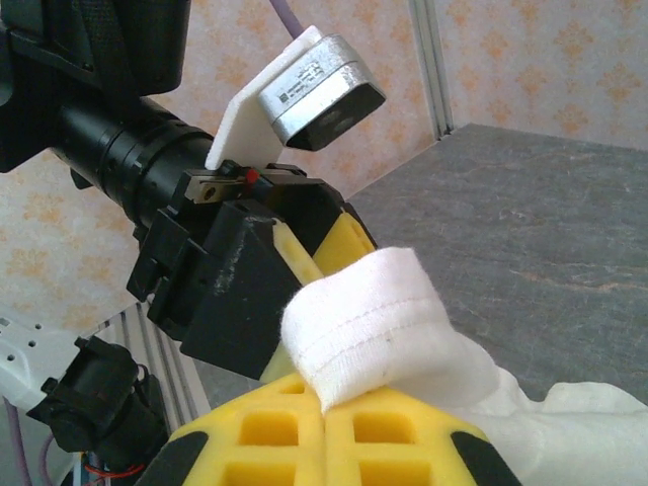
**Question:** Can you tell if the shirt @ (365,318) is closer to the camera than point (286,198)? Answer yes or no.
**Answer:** yes

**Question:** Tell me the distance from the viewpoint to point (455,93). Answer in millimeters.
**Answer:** Roughly 845 mm from the viewpoint.

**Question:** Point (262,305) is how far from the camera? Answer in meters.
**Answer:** I'd say 0.138 m.

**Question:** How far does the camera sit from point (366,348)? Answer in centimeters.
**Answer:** Close to 7.7 cm.

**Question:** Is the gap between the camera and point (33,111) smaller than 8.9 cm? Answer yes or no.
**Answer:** no

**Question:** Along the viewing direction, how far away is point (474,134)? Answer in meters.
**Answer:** 0.802 m, roughly.

